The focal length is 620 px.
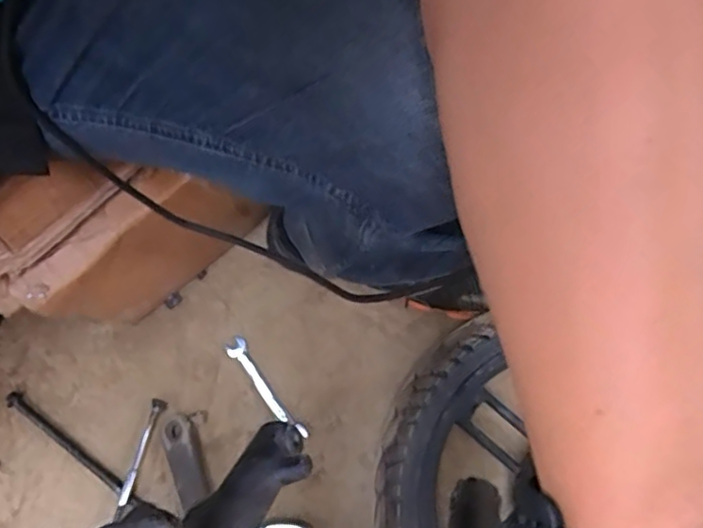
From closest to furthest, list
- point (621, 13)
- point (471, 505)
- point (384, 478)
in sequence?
point (621, 13) < point (471, 505) < point (384, 478)

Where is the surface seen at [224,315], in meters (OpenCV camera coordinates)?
(-0.138, 0.056, 0.674)

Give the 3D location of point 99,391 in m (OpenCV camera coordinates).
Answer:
(-0.265, 0.134, 0.653)

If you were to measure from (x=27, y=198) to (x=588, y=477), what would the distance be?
446mm

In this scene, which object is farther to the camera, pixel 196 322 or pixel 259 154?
pixel 196 322

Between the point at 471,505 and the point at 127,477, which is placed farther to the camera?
the point at 127,477

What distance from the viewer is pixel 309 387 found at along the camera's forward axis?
2.176 feet

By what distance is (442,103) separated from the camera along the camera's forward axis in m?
0.183

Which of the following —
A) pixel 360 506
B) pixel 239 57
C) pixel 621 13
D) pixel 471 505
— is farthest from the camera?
pixel 360 506

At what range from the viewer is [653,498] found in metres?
0.156

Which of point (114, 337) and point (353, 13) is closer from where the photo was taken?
point (353, 13)

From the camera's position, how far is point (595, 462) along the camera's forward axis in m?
0.159

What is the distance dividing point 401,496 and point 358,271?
0.217 m

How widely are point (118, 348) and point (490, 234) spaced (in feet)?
1.881

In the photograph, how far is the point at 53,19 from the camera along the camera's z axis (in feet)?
1.055

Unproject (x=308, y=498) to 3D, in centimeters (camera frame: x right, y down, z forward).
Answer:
(-4.4, 24.0, 63.5)

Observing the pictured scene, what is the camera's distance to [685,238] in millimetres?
155

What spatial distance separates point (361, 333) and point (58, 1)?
442 mm

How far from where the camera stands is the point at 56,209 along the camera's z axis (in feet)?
1.520

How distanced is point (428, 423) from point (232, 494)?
263mm

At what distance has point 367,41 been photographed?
226 mm

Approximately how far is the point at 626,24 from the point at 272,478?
1.050 feet

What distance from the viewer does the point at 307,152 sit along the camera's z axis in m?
0.266
